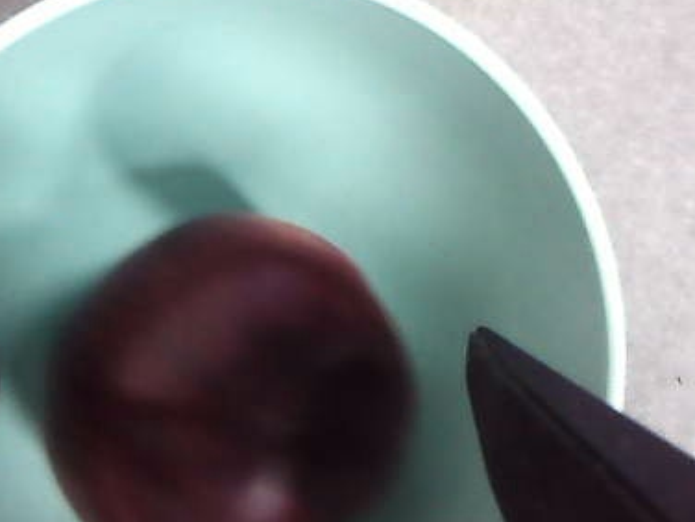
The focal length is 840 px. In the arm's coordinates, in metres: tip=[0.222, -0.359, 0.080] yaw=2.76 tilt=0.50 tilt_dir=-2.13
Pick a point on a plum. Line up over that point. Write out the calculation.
Plum: pixel (228, 411)
Where the gripper would land: (242, 356)
Gap right in the image ≈ -0.002 m
Gap up in the image ≈ -0.007 m
Image right, in the arm's axes = (cos(yaw), sin(yaw)) = (cos(2.76), sin(2.76)) = (-0.928, 0.372)
Image up, in the arm's axes = (-sin(yaw), cos(yaw)) = (-0.372, -0.928)
Move = gap right × image right + gap up × image up = -0.002 × (-0.928, 0.372) + (-0.007) × (-0.372, -0.928) = (0.004, 0.006) m
New position = tip + move = (0.222, -0.359) + (0.004, 0.006) = (0.226, -0.353) m
Length of the move = √(0.004² + 0.006²) = 0.007 m
Lined up already (within 0.02 m)? 0.007 < 0.02, so yes
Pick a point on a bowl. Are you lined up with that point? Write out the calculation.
Bowl: pixel (161, 93)
Where the gripper would land: (242, 356)
Gap right in the image ≈ -0.012 m
Gap up in the image ≈ 0.047 m
Image right, in the arm's axes = (cos(yaw), sin(yaw)) = (cos(2.76), sin(2.76)) = (-0.928, 0.372)
Image up, in the arm's axes = (-sin(yaw), cos(yaw)) = (-0.372, -0.928)
Move = gap right × image right + gap up × image up = -0.012 × (-0.928, 0.372) + 0.047 × (-0.372, -0.928) = (-0.006, -0.048) m
New position = tip + move = (0.222, -0.359) + (-0.006, -0.048) = (0.216, -0.407) m
Length of the move = √((-0.006)² + (-0.048)²) = 0.048 m
Lined up (within 0.02 m)? 0.048 ≥ 0.02, so no
